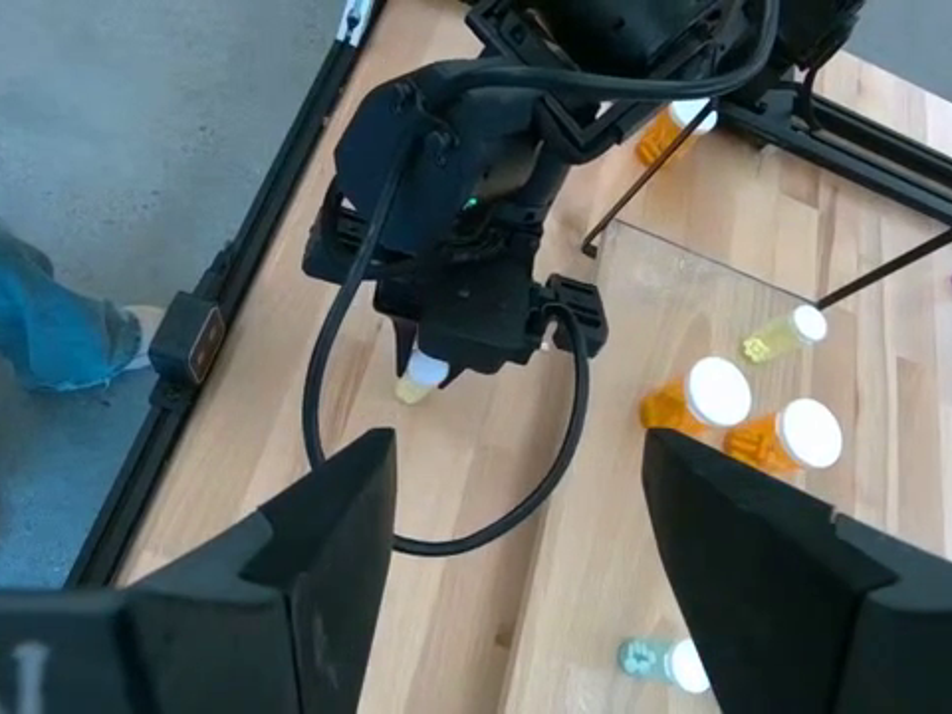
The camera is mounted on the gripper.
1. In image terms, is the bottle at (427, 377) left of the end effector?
yes
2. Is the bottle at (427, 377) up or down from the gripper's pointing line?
down
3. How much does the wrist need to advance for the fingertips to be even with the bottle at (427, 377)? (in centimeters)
28.4
